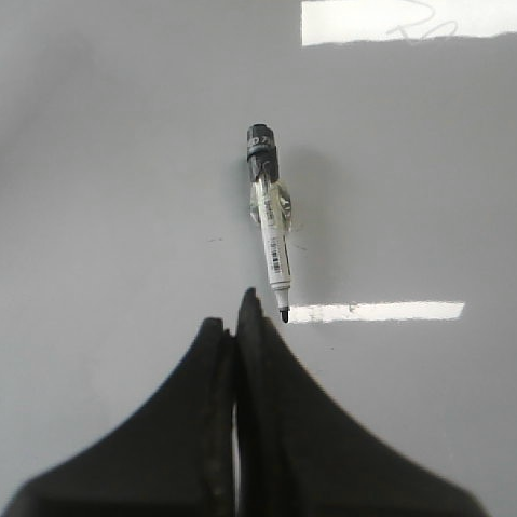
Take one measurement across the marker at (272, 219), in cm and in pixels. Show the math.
True span ≈ 12.6 cm
Endpoints: (264, 124), (280, 311)
Apparent span = √((280 - 264)² + (311 - 124)²) = 188 px
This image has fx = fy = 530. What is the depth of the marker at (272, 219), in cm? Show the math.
Depth = focal length · true span / apparent span = 530 · 12.6 / 188 = 35.5 cm
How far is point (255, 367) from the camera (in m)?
0.096
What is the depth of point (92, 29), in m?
0.419
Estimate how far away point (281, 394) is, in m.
0.083
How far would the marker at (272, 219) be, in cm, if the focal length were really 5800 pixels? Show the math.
Depth = focal length · true span / apparent span = 5800 · 12.6 / 188 = 388.7 cm
